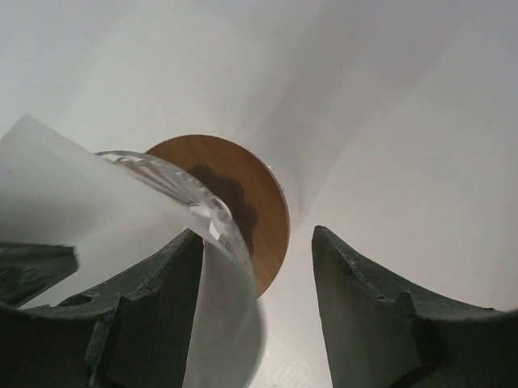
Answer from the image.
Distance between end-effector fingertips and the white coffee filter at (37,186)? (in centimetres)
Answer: Approx. 8.2 centimetres.
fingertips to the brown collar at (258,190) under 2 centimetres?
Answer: No.
